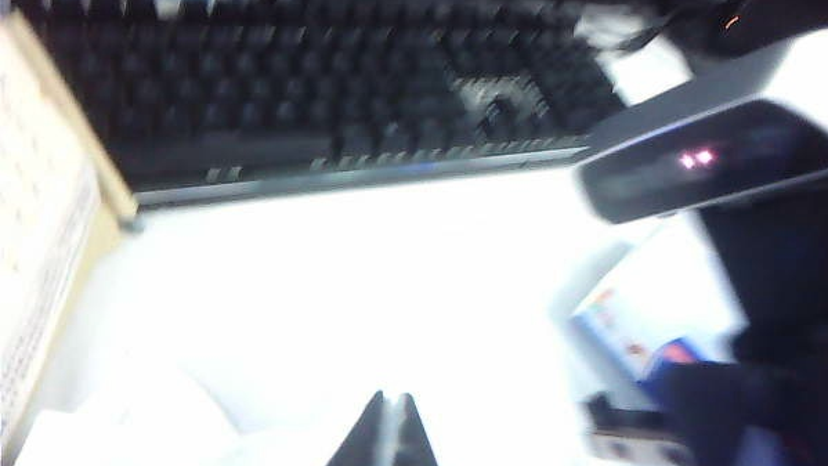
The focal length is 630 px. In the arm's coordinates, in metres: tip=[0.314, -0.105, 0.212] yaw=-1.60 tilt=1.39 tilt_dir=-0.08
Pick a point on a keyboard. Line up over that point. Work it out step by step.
Keyboard: pixel (223, 100)
Spot straight below the gripper: below the picture
Offset right in the picture ~ -0.086 m
Offset up in the picture ~ 0.233 m
Picture right, in the arm's axes = (cos(yaw), sin(yaw)) = (cos(-1.60), sin(-1.60)) = (-0.029, -1.000)
Picture up, in the arm's axes = (-sin(yaw), cos(yaw)) = (1.000, -0.029)
Move = offset right * picture right + offset up * picture up = -0.086 * (-0.029, -1.000) + 0.233 * (1.000, -0.029) = (0.235, 0.079) m
Goal = tip + move = (0.314, -0.105) + (0.235, 0.079) = (0.549, -0.026) m
Distance to move = sqrt(0.235**2 + 0.079**2) = 0.248 m
Lined up to begin with (within 0.02 m)? 0.248 >= 0.02, so no
